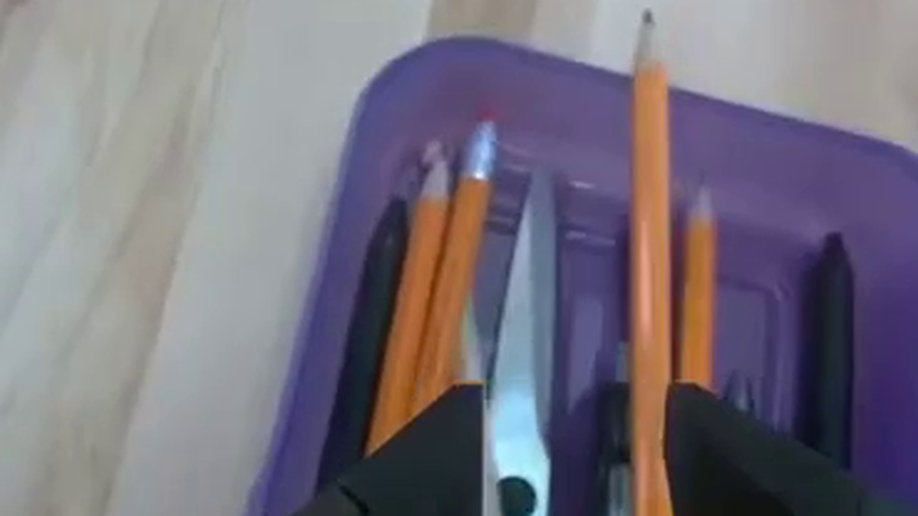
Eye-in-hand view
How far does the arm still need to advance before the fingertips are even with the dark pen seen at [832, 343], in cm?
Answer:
8.3cm
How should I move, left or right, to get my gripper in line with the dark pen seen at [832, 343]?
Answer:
right
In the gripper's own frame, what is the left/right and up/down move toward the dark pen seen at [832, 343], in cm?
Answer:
7.0cm to the right / 2.9cm down
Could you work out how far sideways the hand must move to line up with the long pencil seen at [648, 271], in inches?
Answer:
0.7in to the right
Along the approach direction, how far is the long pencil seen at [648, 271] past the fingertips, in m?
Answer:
0.049m
